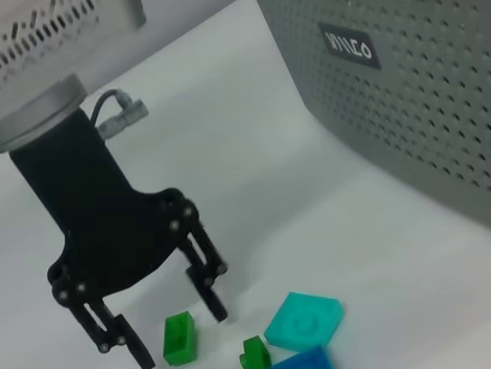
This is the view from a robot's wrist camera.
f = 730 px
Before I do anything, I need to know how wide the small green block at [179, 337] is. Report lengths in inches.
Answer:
~0.8 inches.
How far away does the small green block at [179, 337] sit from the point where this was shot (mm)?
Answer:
~426 millimeters.
